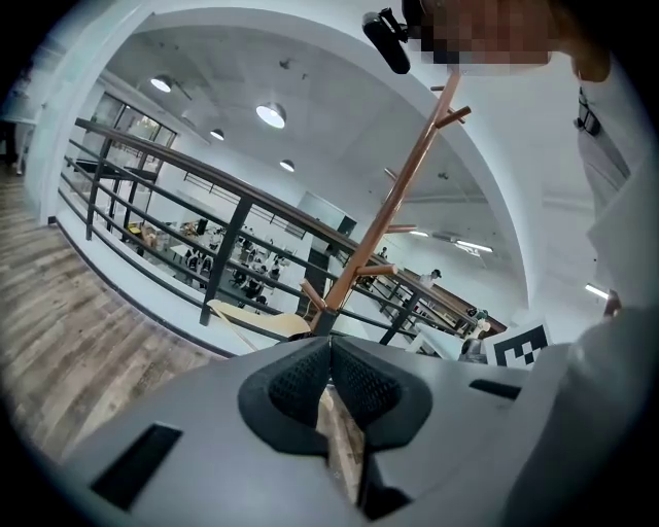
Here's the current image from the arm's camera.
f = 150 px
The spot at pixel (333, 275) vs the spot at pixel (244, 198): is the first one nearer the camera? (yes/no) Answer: No
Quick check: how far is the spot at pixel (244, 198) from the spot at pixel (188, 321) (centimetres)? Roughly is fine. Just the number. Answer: 86
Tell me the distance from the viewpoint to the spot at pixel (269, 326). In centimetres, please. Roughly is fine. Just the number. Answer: 32
